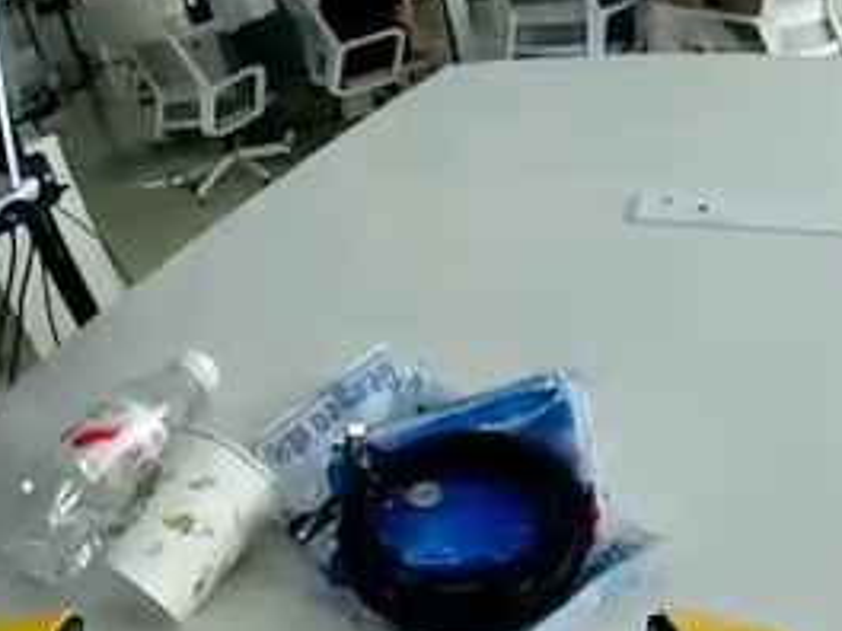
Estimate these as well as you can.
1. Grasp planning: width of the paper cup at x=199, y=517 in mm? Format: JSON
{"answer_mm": 53}
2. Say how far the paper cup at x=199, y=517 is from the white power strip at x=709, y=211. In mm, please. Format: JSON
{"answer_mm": 445}
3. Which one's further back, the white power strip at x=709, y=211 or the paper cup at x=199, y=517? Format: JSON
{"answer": "white power strip"}
